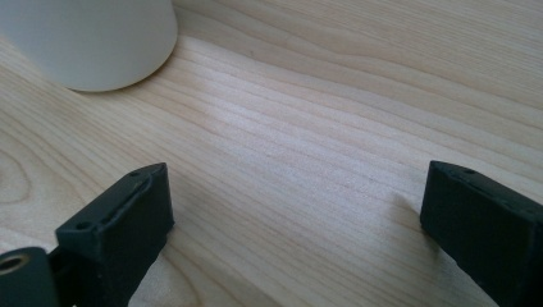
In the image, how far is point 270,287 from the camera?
0.299 ft

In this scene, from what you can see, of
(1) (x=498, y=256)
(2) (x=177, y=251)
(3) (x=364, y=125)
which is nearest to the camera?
(1) (x=498, y=256)

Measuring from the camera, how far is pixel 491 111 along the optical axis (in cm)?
12.2

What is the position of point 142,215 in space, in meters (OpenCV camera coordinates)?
(-0.032, 0.015, 0.069)

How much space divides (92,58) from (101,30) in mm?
13

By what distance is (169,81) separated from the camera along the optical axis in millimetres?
130

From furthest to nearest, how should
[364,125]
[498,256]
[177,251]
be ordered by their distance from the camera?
[364,125]
[177,251]
[498,256]

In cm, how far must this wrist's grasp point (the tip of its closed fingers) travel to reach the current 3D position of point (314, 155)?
1.0

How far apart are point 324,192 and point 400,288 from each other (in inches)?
1.57

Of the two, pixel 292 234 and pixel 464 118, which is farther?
pixel 464 118

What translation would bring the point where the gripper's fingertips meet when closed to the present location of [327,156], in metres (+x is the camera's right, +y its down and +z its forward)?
(0.014, -0.005, 0.000)

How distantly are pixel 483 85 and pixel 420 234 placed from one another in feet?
0.270

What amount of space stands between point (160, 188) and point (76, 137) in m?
0.066

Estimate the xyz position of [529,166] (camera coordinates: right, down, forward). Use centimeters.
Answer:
(10.3, 0.6, 11.1)

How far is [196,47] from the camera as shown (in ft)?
0.458

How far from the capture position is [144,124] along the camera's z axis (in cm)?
11.9

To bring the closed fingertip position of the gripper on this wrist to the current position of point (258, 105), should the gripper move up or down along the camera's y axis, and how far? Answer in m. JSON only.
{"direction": "up", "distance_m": 0.028}

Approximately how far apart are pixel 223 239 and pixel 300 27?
0.372ft

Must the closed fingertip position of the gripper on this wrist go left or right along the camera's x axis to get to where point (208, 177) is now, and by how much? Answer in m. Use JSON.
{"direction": "left", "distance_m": 0.033}

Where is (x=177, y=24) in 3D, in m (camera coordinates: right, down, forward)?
(-0.050, -0.068, 0.147)

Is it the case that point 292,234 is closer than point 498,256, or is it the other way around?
point 498,256

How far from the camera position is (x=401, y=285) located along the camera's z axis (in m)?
0.091

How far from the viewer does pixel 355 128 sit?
11.9 cm

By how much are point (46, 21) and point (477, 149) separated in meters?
0.166

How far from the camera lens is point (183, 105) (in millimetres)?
124

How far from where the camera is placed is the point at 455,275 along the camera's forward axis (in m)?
0.093
